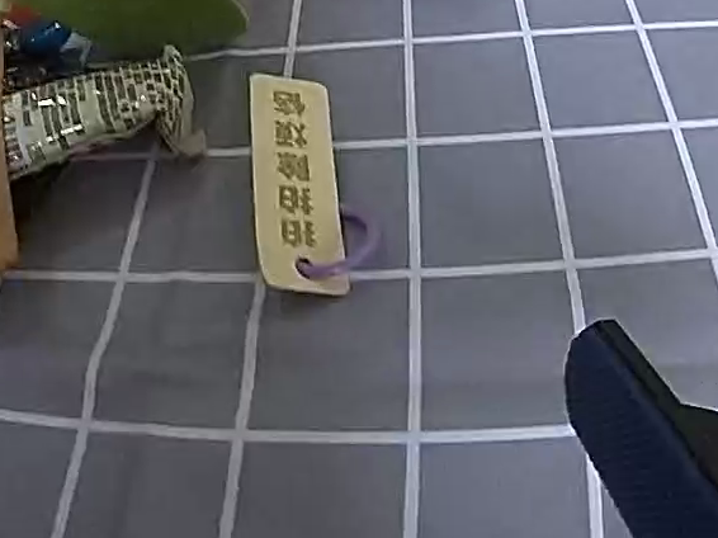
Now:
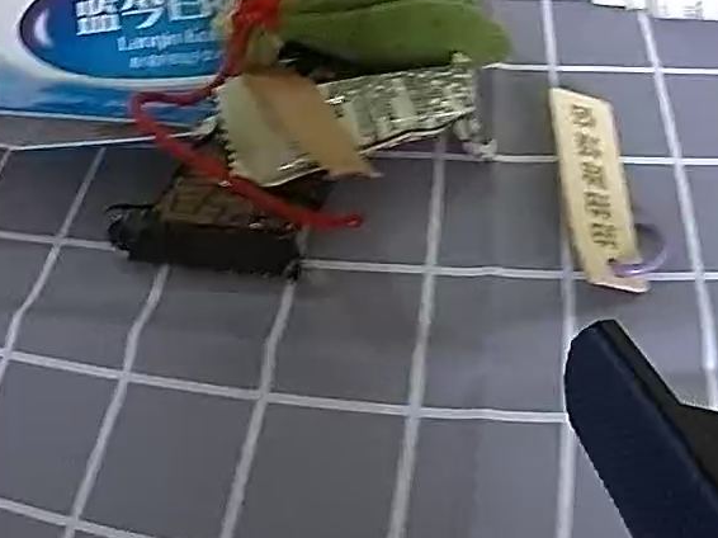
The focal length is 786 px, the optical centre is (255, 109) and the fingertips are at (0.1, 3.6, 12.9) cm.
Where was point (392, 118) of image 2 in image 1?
[77, 124]
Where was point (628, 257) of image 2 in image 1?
[327, 254]
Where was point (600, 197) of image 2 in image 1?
[299, 190]
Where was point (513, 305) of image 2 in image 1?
[196, 312]
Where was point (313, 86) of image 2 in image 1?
[5, 93]
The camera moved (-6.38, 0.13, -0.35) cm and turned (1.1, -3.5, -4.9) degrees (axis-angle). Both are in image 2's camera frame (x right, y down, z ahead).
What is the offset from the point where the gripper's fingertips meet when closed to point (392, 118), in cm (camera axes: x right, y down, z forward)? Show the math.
Match in image 1: (77, 124)
Lens distortion: small
Corrected for the turn = (77, 124) rotated by (-1.1, 3.5, 4.9) degrees = (125, 126)
Shift in x = 125 - 392 = -267 px
Pixels from centre = 125 - 255 = -130 px
Depth = (focal length * move right - pixels from centre * move ahead) / shift = (786 * (-6.38) - (-130) * (-0.35)) / (-267) = (-5014.68 - 45.5) / (-267) = -5060.18 / (-267) = 19.0 cm
Right of the camera = (x - centre x) * depth / focal length = (392 - 255) * 19.0 / 786 = 3.3 cm
Down from the camera = (y - centre y) * depth / focal length = (118 - 109) * 19.0 / 786 = 0.2 cm
From the fingertips = (right, down, depth) - fingertips = (3.3, 0.2, 19.0) - (0.1, 3.6, 12.9) = (3.2, -3.4, 6.1) cm
Between the fingers? no
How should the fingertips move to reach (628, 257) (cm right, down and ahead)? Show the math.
Match in image 1: (327, 254)
Lens distortion: too large to triangulate
Estimated depth: about 16.5 cm
Right of the camera: about 8.6 cm
Down from the camera: about 3.4 cm
From the fingertips = (right, down, depth) - fingertips = (8.6, 3.4, 16.5) - (0.1, 3.6, 12.9) = (8.5, -0.2, 3.6) cm
Between the fingers? no
